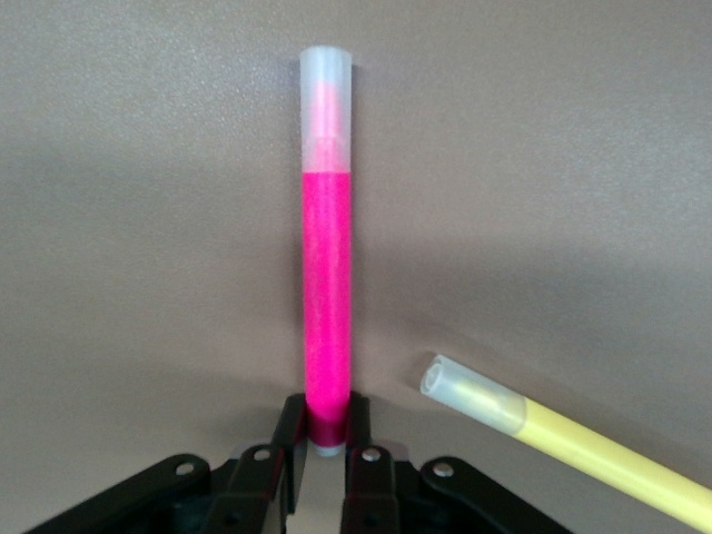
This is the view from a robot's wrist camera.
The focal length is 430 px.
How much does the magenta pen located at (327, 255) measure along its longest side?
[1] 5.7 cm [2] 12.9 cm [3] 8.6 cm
2
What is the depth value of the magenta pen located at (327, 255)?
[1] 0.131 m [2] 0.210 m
1
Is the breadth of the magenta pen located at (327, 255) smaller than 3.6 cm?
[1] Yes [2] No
1
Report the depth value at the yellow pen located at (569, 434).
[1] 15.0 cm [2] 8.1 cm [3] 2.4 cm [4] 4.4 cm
1
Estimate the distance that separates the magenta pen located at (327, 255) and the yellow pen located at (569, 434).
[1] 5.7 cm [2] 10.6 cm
2
